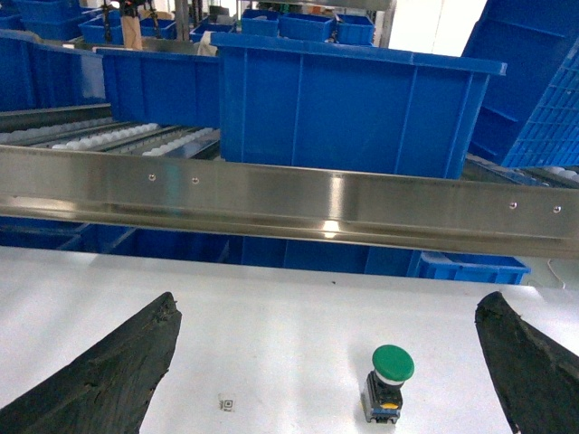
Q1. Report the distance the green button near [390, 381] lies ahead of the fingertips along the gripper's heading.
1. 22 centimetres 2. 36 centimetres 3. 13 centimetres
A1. 3.

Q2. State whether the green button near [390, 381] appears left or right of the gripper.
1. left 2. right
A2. 2.

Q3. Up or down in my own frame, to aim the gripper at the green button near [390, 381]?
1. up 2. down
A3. 2.

